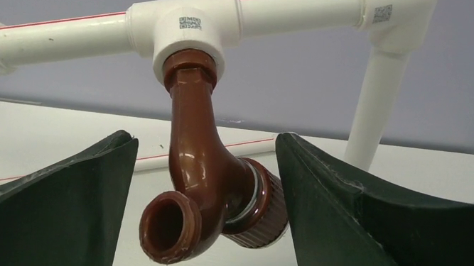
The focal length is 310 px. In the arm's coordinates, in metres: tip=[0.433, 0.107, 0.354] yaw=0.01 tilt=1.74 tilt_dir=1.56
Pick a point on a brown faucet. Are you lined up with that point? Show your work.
Brown faucet: at (224, 201)
Spot straight below the gripper: (205, 138)
Error right in the image ~ 0.009 m
Error up in the image ~ -0.040 m
Image right, in the arm's axes = (cos(yaw), sin(yaw)) = (cos(0.01), sin(0.01)) = (1.000, 0.010)
Image up, in the arm's axes = (-sin(yaw), cos(yaw)) = (-0.010, 1.000)
Move = error right * image right + error up * image up = 0.009 * (1.000, 0.010) + (-0.040) * (-0.010, 1.000) = (0.009, -0.040) m
Target = tip + move = (0.433, 0.107) + (0.009, -0.040) = (0.442, 0.067) m
Length of the move = sqrt(0.009**2 + (-0.040)**2) = 0.041 m
Lined up (within 0.02 m)? 0.041 >= 0.02, so no
